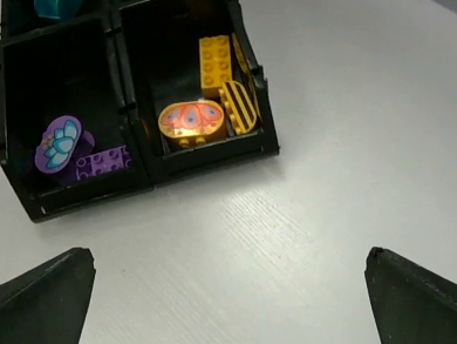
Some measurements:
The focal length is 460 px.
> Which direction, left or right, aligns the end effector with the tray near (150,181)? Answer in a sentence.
I'm going with left.
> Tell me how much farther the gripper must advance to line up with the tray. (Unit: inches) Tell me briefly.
8 in forward.
